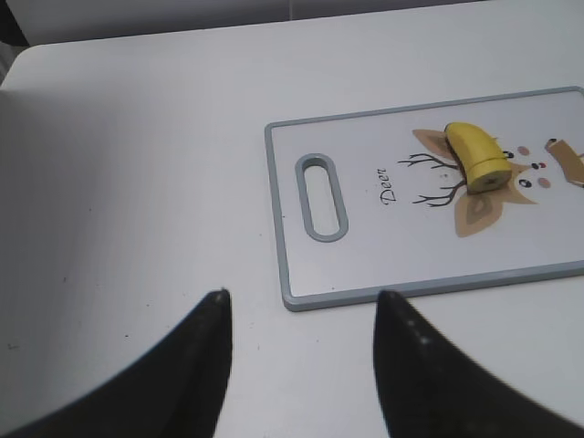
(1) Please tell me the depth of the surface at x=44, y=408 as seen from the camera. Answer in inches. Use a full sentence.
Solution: The distance from the camera to the surface at x=44, y=408 is 2.7 in.
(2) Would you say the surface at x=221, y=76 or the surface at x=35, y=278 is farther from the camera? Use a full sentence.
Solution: Depth comparison of the surface at x=221, y=76 and the surface at x=35, y=278: the farther is the surface at x=221, y=76.
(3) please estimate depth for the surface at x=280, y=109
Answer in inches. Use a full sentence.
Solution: The surface at x=280, y=109 has a depth from the camera of 20.2 in.
